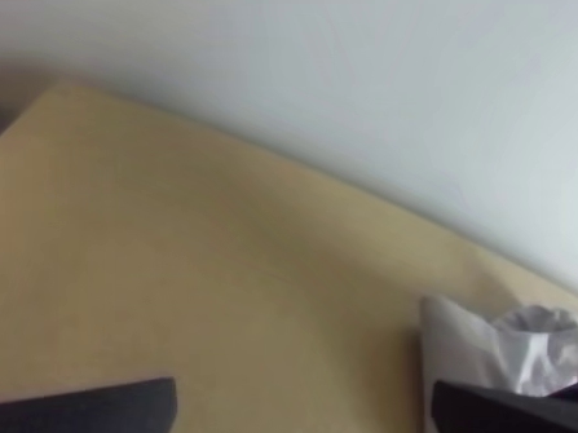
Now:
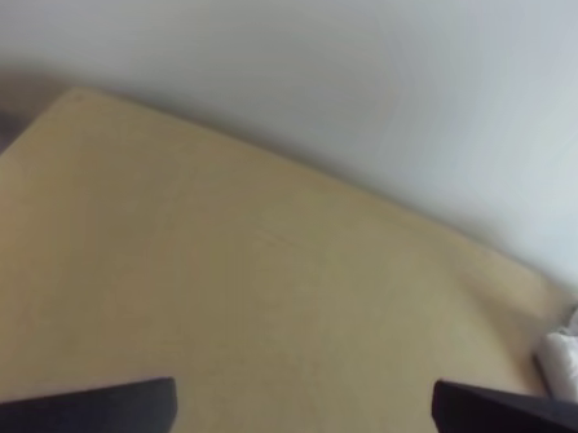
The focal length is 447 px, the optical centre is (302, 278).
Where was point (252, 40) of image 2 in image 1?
[239, 34]
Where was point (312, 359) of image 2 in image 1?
[290, 355]
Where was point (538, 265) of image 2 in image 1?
[527, 261]
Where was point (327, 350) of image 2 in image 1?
[306, 346]
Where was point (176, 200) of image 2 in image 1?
[158, 195]
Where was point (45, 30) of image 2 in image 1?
[34, 24]
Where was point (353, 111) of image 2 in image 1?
[340, 105]
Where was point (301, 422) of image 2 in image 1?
[278, 418]
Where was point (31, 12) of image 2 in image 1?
[20, 6]
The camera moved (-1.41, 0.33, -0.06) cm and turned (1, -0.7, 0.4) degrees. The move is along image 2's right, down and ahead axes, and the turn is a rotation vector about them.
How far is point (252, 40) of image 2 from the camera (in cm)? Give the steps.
Same point in image 1: (239, 34)
Lens distortion: too large to triangulate
Depth by eye ~ 54.3 cm
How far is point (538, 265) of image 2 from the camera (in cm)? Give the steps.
Same point in image 1: (527, 261)
Lens distortion: too large to triangulate
Depth by eye ~ 78.0 cm
